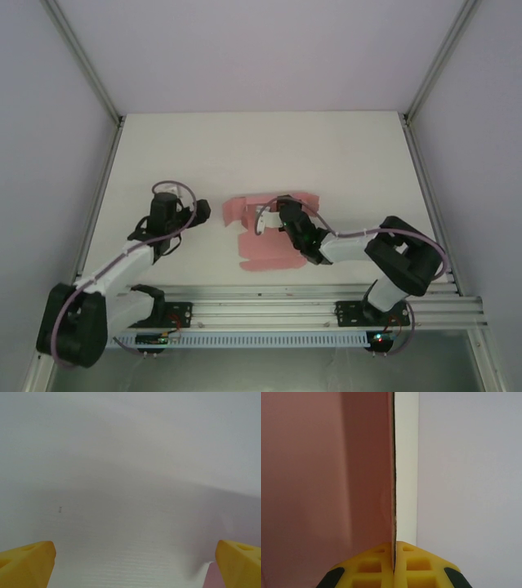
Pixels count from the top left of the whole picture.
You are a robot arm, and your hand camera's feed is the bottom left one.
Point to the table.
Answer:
(130, 526)

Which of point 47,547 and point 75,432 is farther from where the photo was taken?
point 75,432

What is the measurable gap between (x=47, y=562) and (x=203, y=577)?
173 mm

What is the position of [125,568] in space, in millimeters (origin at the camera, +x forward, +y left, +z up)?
(155, 3, -76)

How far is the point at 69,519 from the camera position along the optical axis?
150 millimetres

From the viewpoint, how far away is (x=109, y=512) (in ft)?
0.544

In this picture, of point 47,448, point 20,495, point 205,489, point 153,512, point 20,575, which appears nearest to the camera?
point 20,575

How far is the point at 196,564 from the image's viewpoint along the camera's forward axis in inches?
7.28

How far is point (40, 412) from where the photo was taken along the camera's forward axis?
0.172m

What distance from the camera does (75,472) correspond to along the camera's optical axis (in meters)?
0.166

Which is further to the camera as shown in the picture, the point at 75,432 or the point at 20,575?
the point at 75,432

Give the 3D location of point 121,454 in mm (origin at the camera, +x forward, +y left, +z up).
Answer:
(192, 9, 43)

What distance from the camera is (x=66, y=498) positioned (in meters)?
0.155

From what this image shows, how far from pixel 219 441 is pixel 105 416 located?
19.7cm

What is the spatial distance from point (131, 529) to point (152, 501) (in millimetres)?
43

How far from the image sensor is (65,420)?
17.9 centimetres

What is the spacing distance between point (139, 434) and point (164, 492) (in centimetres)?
8.3

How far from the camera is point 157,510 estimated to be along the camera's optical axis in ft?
0.614
